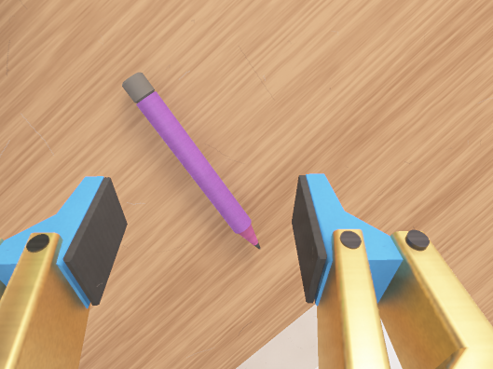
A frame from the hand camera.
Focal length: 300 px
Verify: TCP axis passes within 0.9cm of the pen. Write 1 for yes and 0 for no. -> 0
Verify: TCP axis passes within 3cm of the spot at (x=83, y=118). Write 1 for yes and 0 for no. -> 0
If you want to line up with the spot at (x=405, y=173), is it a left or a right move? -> Right
